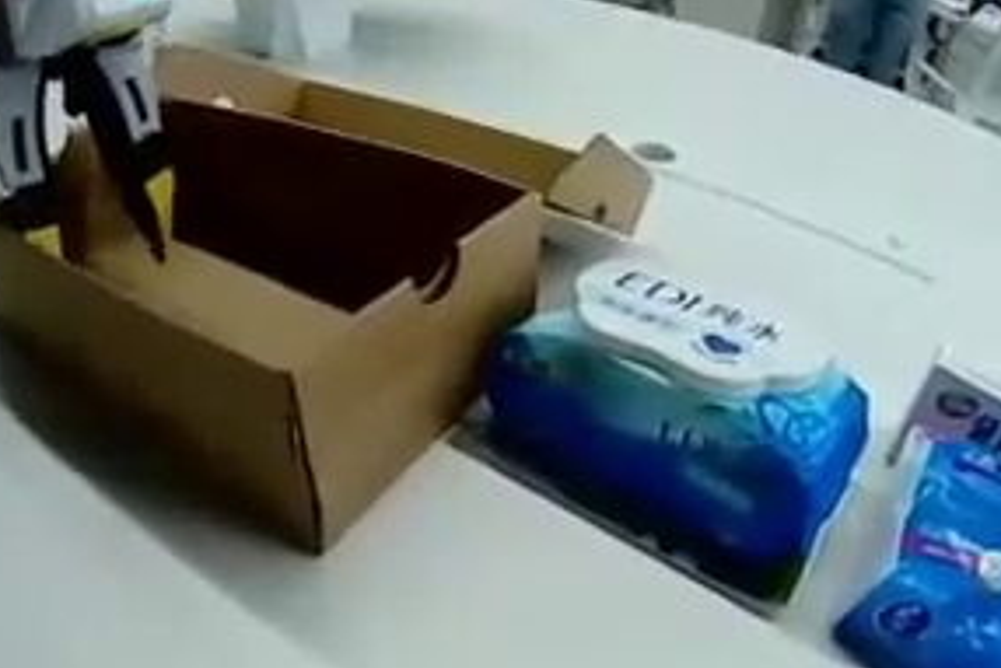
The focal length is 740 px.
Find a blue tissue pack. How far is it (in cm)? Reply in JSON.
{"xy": [656, 396], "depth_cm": 26.7}
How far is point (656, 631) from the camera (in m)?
0.256
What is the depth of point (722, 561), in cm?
27.2
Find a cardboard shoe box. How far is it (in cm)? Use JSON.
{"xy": [337, 288], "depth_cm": 39.6}
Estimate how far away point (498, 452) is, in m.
0.316
